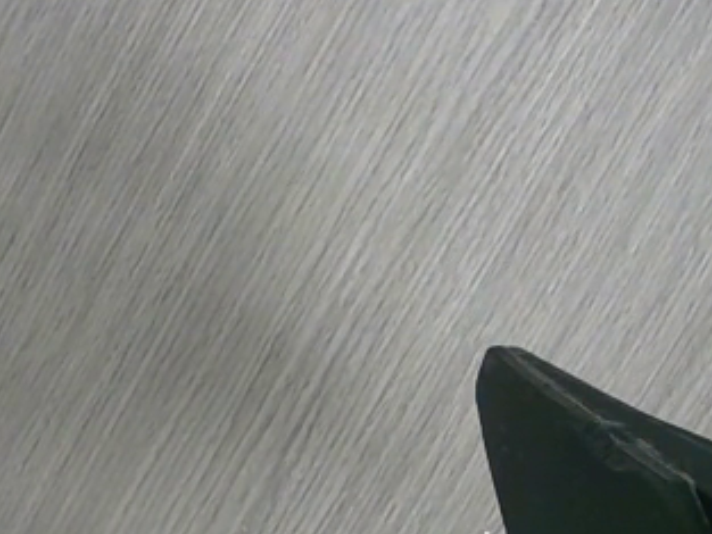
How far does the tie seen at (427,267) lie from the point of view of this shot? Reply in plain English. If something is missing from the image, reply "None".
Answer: None
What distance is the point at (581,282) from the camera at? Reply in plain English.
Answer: The camera is separated from the point at (581,282) by 28.3 centimeters.
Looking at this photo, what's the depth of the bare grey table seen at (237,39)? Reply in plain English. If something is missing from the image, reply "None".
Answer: The bare grey table seen at (237,39) lies at roughly 25.9 centimeters from the camera.
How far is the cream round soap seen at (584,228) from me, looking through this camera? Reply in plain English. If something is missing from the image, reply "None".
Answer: None
